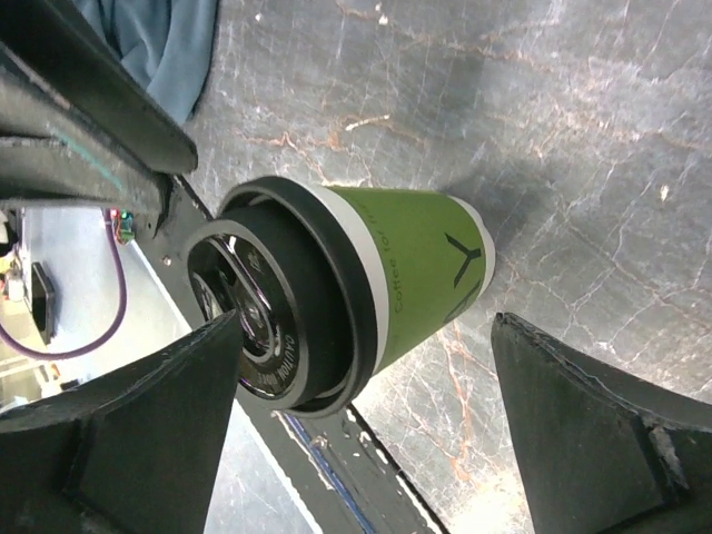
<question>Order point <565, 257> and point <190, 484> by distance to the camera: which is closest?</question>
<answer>point <190, 484></answer>
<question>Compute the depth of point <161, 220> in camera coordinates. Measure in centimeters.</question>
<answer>47.0</answer>
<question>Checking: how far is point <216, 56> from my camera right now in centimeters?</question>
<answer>36.2</answer>
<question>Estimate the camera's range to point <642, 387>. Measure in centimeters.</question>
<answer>8.6</answer>
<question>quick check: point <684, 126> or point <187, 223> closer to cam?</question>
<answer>point <684, 126></answer>
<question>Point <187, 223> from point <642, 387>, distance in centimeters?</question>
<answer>41.1</answer>
